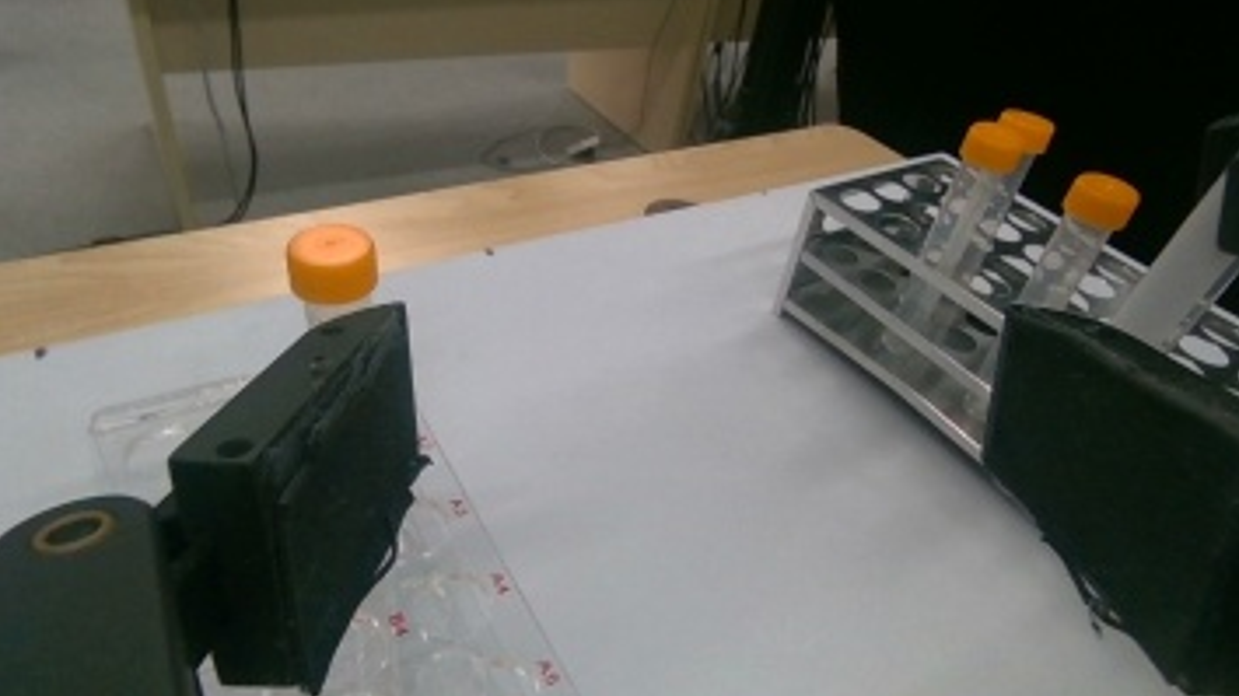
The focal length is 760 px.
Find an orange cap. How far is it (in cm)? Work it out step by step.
Location: (330, 250)
Edge pixels: (288, 264), (376, 264)
Size in the image = 376 - 288 = 88 px
True size ~ 2.0 cm
Distance from the camera = focal length * true size / size in the image = 760 * 2.0 / 88 = 17.3 cm
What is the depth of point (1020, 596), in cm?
28.2
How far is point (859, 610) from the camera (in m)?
0.27
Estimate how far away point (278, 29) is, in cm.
135.1
